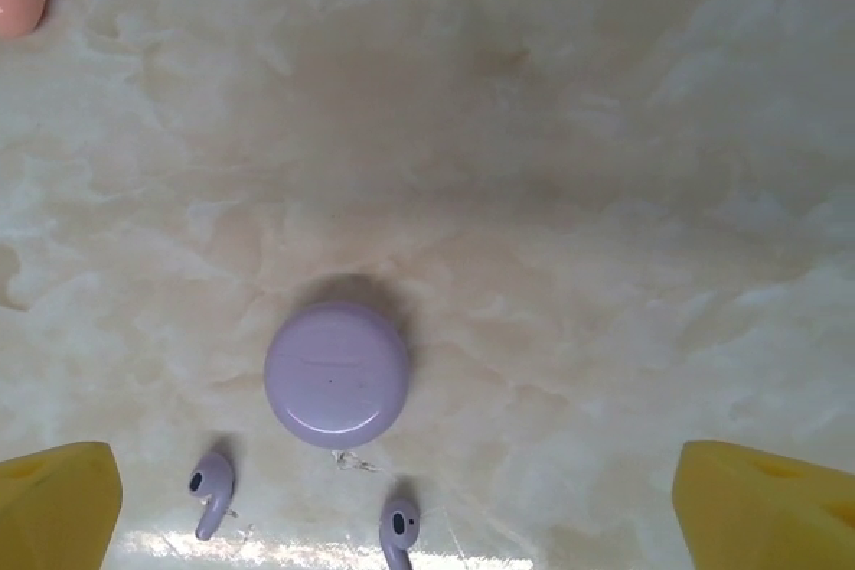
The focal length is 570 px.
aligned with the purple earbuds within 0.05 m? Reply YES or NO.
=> NO
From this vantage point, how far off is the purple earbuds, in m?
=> 0.195 m
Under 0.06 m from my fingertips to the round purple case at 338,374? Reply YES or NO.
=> NO
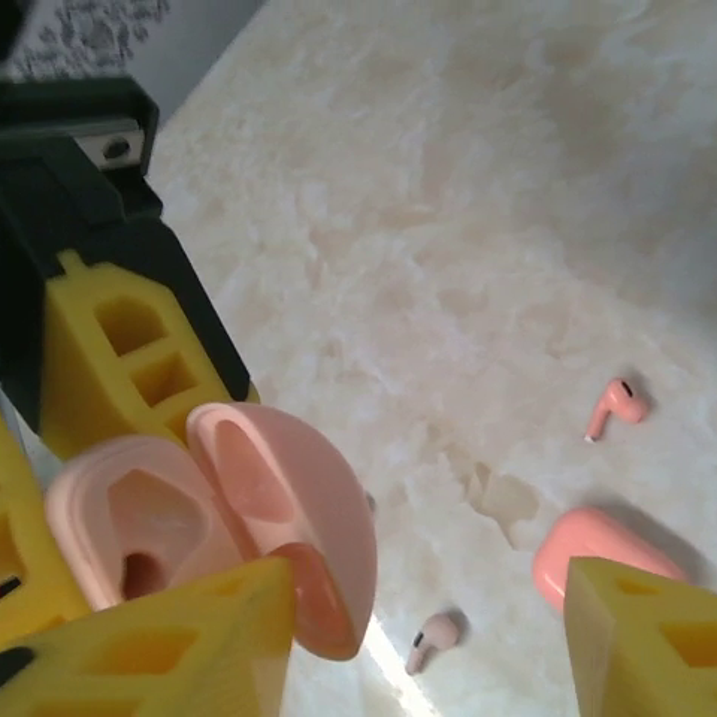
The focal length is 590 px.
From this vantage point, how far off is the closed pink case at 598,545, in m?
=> 0.238 m
